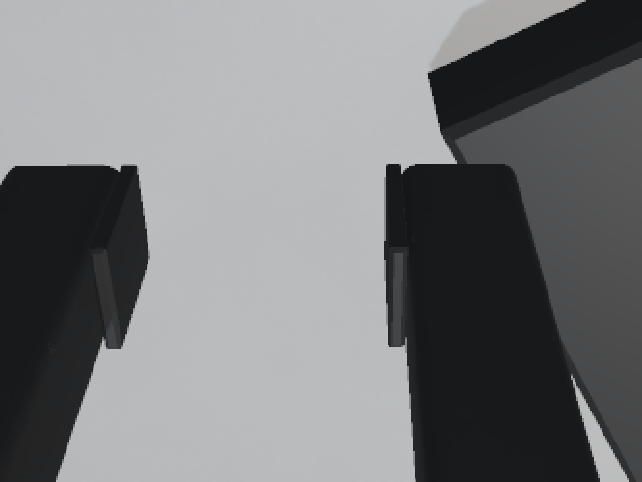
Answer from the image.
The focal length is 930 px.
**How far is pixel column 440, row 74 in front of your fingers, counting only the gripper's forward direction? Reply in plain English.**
About 4.6 centimeters.

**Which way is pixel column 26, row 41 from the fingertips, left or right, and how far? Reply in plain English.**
For pixel column 26, row 41: 4.1 centimeters to the left.

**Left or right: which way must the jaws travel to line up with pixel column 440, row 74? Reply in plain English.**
Right, as far as I can tell.

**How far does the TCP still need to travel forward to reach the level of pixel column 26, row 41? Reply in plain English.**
4.8 centimeters from the fingertips.

